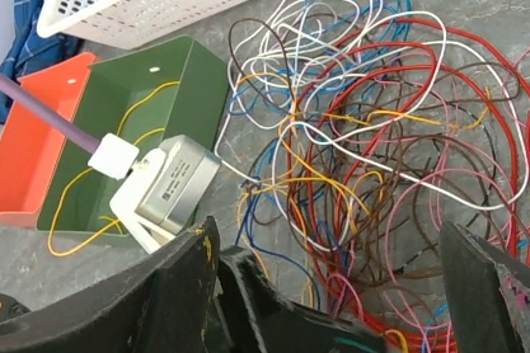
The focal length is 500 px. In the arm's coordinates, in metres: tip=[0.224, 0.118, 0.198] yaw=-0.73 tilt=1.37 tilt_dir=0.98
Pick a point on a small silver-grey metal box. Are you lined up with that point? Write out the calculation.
Small silver-grey metal box: pixel (178, 178)
Where the gripper would land if lowered straight down: (507, 319)
Gap right in the picture ≈ -0.092 m
Gap up in the picture ≈ 0.047 m
Picture right, in the arm's axes = (cos(yaw), sin(yaw)) = (cos(-0.73), sin(-0.73)) = (0.745, -0.667)
Picture up, in the arm's axes = (-sin(yaw), cos(yaw)) = (0.667, 0.745)
Move = gap right × picture right + gap up × picture up = -0.092 × (0.745, -0.667) + 0.047 × (0.667, 0.745) = (-0.037, 0.096) m
Goal = tip + move = (0.224, 0.118) + (-0.037, 0.096) = (0.187, 0.214) m
Length of the move = √((-0.037)² + 0.096²) = 0.103 m
Lined up (within 0.02 m)? 0.103 ≥ 0.02, so no
